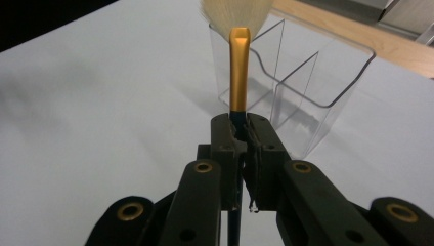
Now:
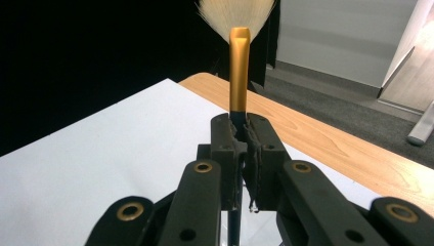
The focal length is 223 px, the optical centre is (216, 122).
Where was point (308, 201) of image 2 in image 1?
on the gripper
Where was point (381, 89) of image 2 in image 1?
[383, 11]
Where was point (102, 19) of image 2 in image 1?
out of view
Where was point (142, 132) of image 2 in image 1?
[160, 14]
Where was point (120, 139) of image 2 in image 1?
[141, 19]
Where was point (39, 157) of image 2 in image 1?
[75, 33]
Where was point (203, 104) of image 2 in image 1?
out of view
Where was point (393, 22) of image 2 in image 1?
out of view
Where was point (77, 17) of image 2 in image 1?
out of view
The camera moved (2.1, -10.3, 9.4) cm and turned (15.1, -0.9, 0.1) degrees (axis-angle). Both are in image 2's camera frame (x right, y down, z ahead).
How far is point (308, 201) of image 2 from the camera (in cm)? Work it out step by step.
In image 1: it moves with the camera, so can't triangulate
Depth ≈ 5.6 cm
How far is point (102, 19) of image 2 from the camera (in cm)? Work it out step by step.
In image 1: out of view, so can't triangulate
Depth ≈ 70.5 cm
